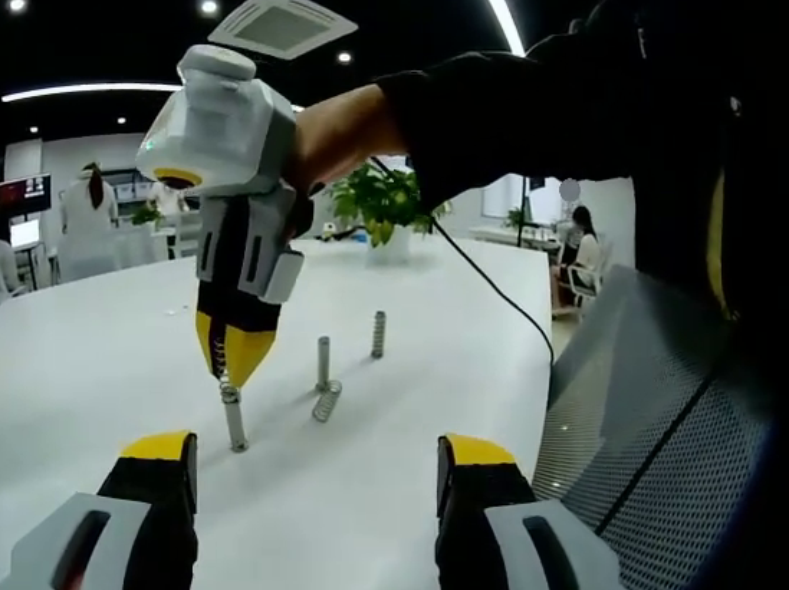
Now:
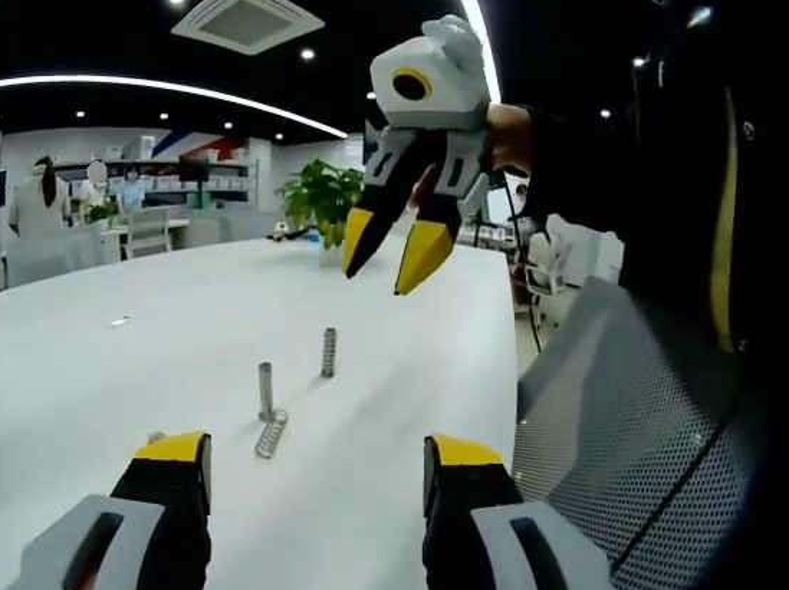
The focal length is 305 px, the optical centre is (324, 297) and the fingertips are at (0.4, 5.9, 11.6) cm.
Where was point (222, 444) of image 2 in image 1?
[281, 409]
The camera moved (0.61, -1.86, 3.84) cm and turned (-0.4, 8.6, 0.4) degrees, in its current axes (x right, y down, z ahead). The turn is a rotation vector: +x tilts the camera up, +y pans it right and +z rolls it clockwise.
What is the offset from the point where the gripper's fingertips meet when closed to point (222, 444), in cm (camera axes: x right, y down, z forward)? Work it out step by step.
Same point in image 1: (281, 409)
Lens distortion: too large to triangulate
Estimated depth ≈ 22.7 cm
Right of the camera ≈ -8.7 cm
Down from the camera ≈ 12.5 cm
Offset = (right, down, depth) − fingertips = (-8.7, 12.5, 22.7) − (0.4, 5.9, 11.6) = (-9.1, 6.6, 11.1) cm
Between the fingers? no
